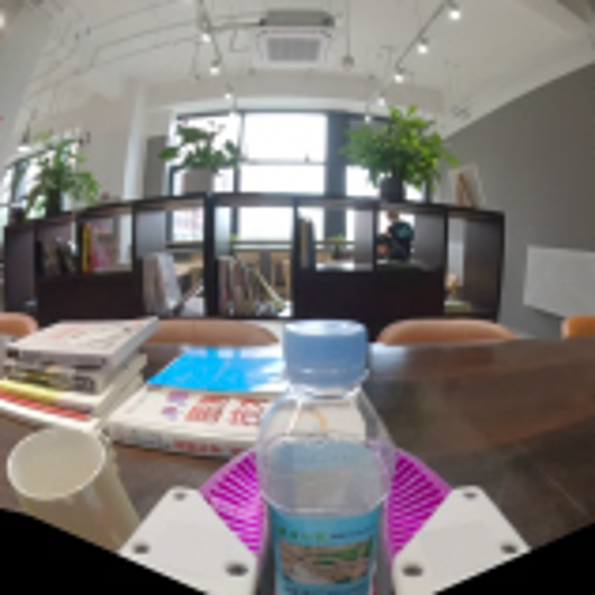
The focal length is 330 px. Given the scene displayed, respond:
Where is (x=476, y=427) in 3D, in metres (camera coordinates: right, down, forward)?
(0.215, 0.157, 0.335)

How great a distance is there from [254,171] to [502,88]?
4503mm

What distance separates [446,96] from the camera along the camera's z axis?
4.733 meters

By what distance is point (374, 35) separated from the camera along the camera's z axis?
11.507 feet

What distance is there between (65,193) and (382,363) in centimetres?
200.9

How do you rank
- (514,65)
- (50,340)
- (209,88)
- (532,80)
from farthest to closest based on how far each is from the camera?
(209,88) > (514,65) > (532,80) > (50,340)

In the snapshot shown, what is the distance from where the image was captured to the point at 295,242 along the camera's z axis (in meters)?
1.439

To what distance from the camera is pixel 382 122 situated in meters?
5.560

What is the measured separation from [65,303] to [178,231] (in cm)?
442.3

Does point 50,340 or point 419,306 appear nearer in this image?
point 50,340

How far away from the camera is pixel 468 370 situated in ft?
1.714

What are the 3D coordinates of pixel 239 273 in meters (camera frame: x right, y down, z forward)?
(-0.269, -0.114, 1.496)

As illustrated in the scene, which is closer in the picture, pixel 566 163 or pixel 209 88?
pixel 566 163

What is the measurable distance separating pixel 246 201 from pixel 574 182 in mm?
3195

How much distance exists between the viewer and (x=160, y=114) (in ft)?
17.930

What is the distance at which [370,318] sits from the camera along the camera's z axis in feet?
4.995

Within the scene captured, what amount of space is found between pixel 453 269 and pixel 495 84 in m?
3.070

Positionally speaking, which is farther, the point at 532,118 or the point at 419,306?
the point at 532,118

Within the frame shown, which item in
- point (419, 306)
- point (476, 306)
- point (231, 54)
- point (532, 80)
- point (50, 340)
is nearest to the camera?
point (50, 340)

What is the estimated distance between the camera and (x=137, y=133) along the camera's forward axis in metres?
5.045

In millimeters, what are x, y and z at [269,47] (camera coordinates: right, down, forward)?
(-357, -2673, 2728)

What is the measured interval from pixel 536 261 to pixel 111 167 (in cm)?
659.8

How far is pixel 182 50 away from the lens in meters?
3.817
